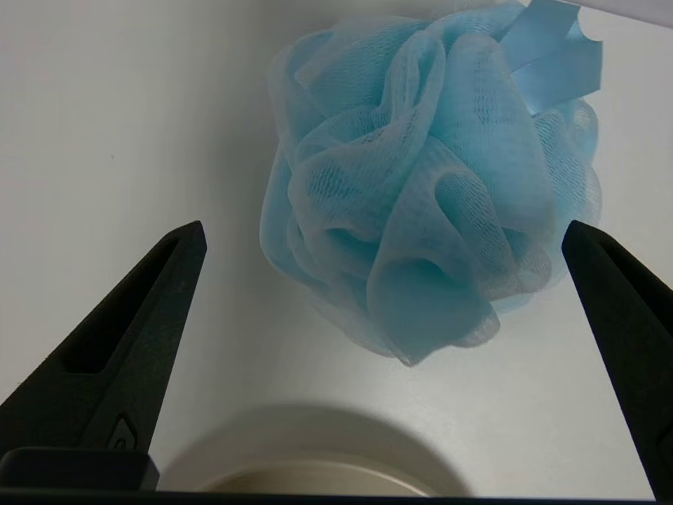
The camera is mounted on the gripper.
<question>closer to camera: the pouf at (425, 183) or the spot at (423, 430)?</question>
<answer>I'd say the pouf at (425, 183).</answer>
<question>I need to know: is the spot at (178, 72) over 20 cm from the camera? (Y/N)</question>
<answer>Y</answer>
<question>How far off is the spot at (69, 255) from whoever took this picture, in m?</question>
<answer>That's 0.264 m.</answer>
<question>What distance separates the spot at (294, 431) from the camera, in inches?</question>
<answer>Somewhere near 10.0 in.</answer>
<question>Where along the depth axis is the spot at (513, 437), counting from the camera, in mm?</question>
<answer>Estimated at 252 mm.</answer>
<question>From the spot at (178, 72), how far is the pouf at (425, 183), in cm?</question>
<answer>I get 19.9 cm.</answer>
